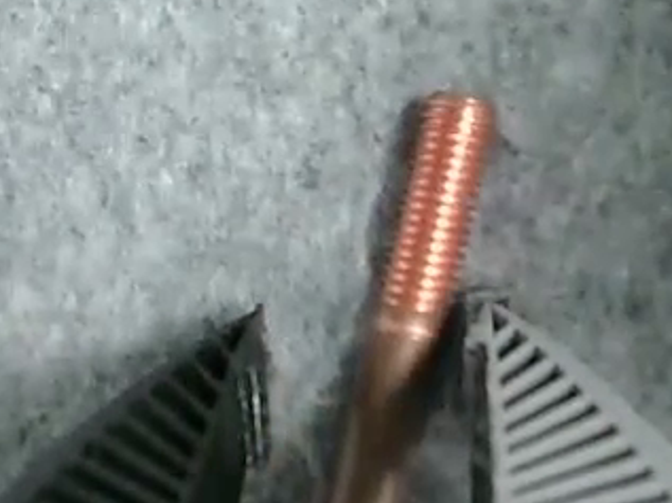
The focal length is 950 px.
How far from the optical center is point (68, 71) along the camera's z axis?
4.78 inches

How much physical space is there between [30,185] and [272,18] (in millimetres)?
39

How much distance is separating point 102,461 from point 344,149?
0.148ft

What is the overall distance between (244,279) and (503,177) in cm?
3.4

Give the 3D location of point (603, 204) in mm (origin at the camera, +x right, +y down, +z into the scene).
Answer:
(31, -5, 110)

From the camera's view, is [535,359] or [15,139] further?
[15,139]

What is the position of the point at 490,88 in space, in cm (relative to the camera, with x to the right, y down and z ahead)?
(1.8, -1.9, 11.1)

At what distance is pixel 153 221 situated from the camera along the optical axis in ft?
0.398

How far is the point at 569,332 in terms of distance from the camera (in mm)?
113

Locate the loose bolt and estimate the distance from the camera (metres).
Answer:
(386,395), 0.112 metres

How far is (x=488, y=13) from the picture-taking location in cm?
11.0

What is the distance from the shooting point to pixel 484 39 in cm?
11.1

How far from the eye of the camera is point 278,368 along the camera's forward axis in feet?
0.394

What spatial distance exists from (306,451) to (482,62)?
52 millimetres

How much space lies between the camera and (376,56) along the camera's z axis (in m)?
0.113

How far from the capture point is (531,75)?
0.110 m
